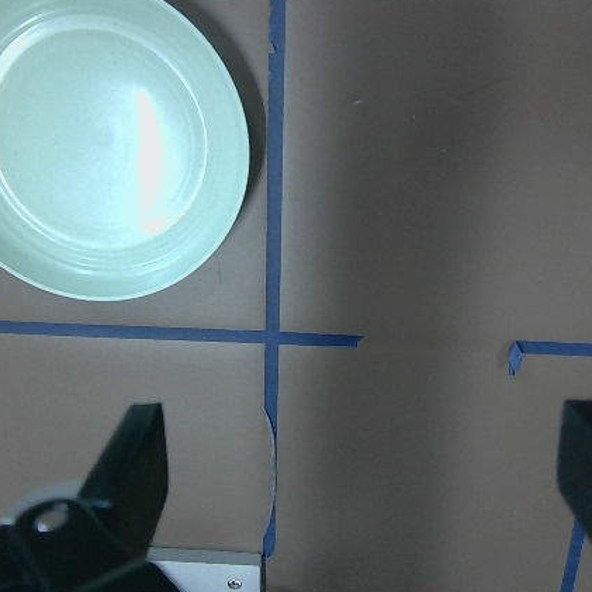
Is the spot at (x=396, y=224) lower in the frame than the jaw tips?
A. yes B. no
B.
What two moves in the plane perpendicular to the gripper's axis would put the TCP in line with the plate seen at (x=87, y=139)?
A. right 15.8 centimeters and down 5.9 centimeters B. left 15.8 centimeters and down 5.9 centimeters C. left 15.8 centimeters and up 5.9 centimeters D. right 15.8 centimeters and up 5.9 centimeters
C.
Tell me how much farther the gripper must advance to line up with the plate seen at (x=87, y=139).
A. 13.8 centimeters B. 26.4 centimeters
B.
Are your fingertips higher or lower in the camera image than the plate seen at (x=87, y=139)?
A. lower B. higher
A.
